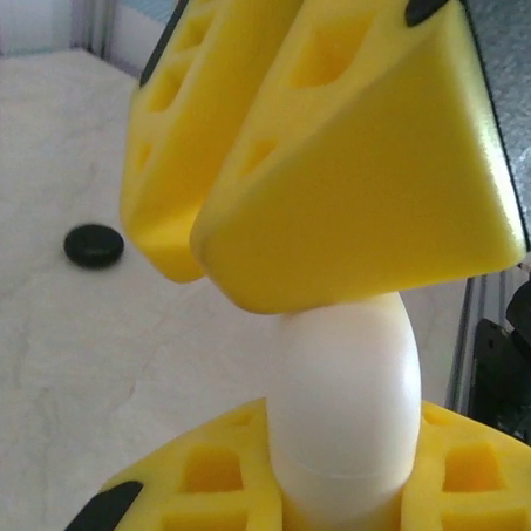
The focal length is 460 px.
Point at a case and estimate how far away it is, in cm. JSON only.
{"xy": [344, 394], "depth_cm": 5.8}
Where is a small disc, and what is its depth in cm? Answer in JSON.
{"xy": [92, 245], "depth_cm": 40.1}
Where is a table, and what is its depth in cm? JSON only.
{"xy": [38, 324], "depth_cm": 34.6}
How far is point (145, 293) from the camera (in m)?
0.408
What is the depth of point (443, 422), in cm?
7.5
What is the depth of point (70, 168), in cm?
50.2
